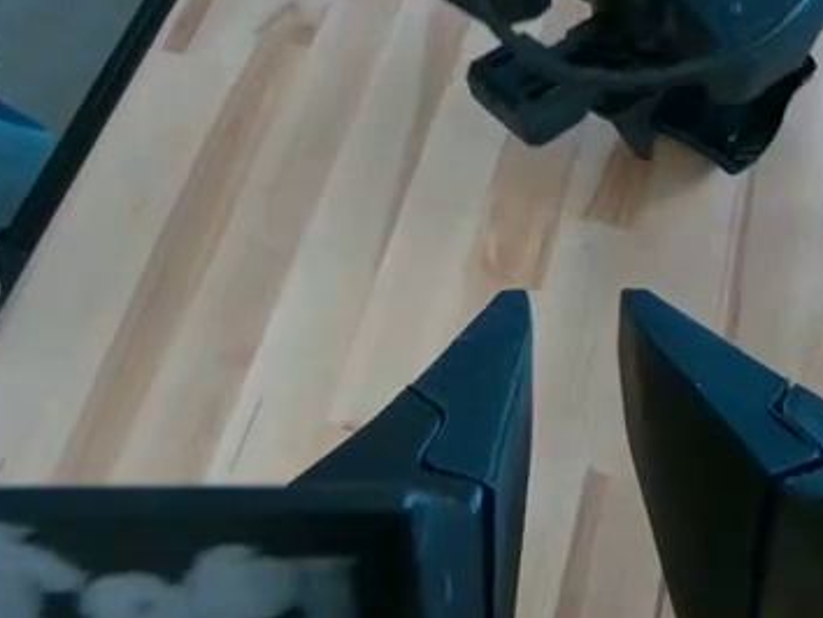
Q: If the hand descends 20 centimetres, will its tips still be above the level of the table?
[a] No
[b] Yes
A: [b] Yes
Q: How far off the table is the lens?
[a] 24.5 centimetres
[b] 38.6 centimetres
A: [b] 38.6 centimetres
